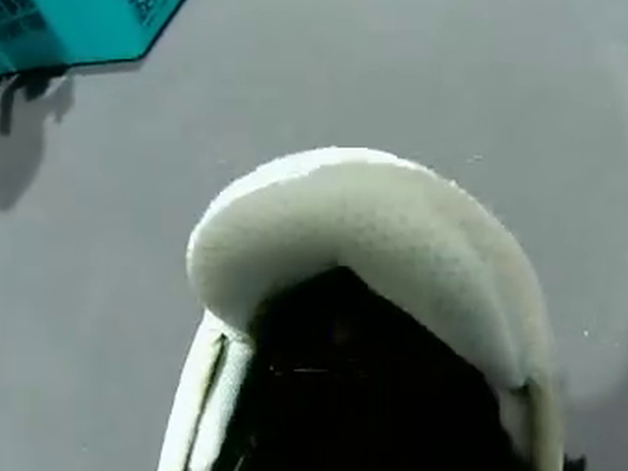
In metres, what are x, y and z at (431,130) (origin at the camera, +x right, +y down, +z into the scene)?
(0.054, -0.049, 0.172)

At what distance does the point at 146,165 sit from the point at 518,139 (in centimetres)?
19.4

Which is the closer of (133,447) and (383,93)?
(133,447)

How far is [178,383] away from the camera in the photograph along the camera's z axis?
15.8cm

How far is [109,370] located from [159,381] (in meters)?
0.031

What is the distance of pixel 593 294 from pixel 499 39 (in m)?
0.148

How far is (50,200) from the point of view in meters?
0.216

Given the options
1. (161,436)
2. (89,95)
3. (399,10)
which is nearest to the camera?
(161,436)

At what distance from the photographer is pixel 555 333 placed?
0.422 ft

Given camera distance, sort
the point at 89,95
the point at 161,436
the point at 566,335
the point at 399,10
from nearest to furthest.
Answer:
1. the point at 566,335
2. the point at 161,436
3. the point at 399,10
4. the point at 89,95

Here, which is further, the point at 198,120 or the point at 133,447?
the point at 198,120

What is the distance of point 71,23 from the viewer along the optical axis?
0.707 feet

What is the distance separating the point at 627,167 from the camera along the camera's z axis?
141mm

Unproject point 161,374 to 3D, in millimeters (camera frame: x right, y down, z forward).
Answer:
(-70, 63, 160)

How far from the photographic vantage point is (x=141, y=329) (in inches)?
6.69

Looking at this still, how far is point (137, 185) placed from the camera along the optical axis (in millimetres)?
200

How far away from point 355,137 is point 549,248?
101 millimetres

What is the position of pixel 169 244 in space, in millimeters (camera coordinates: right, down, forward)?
(-71, 6, 182)

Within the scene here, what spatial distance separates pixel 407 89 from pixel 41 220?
0.782ft

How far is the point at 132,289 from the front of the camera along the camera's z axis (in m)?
0.178

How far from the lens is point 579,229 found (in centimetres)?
13.9

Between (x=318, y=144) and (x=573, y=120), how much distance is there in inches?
5.04

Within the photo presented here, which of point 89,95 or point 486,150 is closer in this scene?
point 486,150
